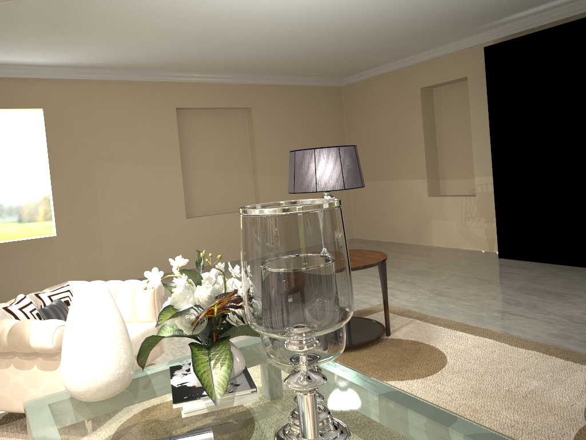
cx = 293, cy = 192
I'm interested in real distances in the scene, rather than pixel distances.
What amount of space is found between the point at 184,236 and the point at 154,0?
10.3 ft

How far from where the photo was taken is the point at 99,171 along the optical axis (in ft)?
18.3

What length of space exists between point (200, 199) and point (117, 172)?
3.61ft

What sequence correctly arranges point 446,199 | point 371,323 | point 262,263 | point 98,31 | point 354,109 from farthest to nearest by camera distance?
point 354,109 → point 446,199 → point 98,31 → point 371,323 → point 262,263

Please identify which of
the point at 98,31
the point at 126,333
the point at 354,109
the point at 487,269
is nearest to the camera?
the point at 126,333

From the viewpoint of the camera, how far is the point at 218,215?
6.35 metres

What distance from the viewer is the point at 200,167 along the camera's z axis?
638cm

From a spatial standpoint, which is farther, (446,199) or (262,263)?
(446,199)

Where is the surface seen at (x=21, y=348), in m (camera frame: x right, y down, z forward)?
(-1.09, 0.62, 2.03)

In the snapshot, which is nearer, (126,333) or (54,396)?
(126,333)

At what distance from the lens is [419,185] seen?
20.8 ft

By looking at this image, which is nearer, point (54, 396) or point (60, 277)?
point (60, 277)

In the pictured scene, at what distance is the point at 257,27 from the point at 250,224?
148 inches

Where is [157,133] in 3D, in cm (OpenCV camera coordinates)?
(-159, -69, 594)

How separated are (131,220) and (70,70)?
175cm

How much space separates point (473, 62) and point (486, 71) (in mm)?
468

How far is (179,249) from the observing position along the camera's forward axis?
6.07m

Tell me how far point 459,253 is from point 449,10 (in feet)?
8.53

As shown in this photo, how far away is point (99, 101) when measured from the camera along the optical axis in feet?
18.4

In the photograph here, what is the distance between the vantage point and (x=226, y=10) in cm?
397

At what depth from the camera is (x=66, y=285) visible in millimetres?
2757

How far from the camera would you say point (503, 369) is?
2482 millimetres

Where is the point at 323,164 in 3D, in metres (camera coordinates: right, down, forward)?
(0.17, -0.16, 2.89)
